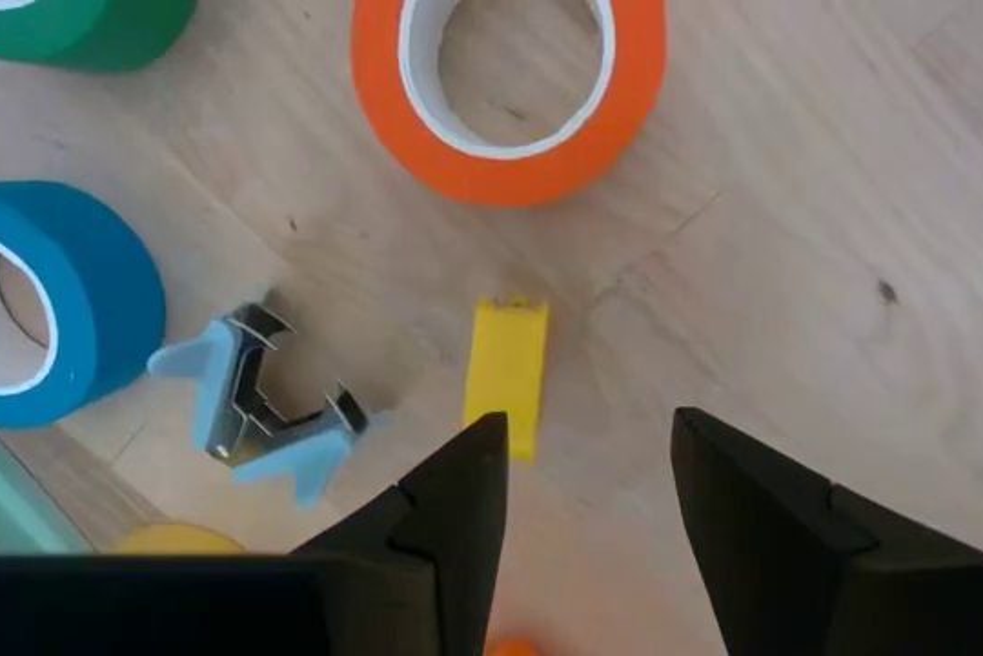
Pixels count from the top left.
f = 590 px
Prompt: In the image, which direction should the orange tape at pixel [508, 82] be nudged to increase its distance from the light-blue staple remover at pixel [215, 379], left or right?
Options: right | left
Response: right

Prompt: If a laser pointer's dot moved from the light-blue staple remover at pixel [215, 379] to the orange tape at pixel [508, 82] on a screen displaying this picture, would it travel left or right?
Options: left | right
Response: right

